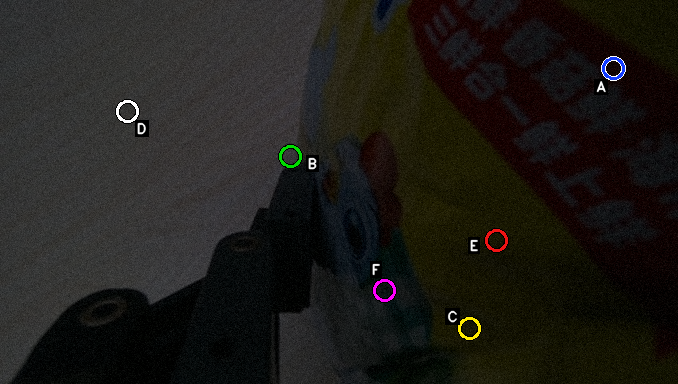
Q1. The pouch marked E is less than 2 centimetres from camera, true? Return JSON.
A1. {"answer": false}

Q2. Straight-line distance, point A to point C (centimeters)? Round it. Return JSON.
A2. {"answer_cm": 4}

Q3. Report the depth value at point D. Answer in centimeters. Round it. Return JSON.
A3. {"answer_cm": 24}

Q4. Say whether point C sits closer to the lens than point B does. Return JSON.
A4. {"answer": true}

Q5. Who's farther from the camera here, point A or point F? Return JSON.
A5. {"answer": "point F"}

